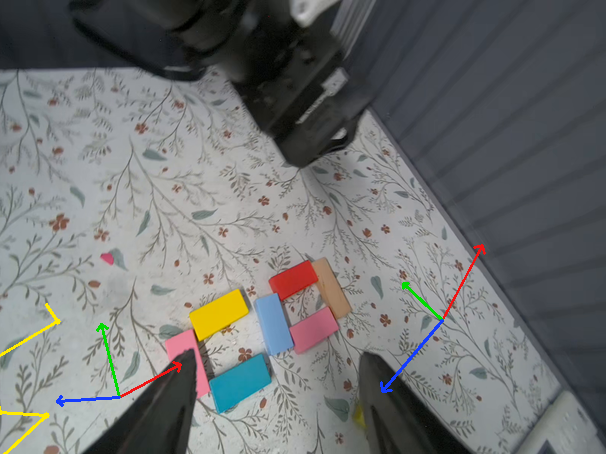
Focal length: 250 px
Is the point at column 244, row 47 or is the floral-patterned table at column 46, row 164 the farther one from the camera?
floral-patterned table at column 46, row 164
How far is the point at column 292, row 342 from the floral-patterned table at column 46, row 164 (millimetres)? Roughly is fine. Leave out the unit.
361
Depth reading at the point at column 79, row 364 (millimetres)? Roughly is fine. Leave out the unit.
226
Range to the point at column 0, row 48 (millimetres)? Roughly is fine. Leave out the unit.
315
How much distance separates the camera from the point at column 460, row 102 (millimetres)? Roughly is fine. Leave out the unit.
498
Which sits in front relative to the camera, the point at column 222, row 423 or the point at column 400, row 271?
point at column 222, row 423
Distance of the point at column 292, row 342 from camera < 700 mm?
Yes
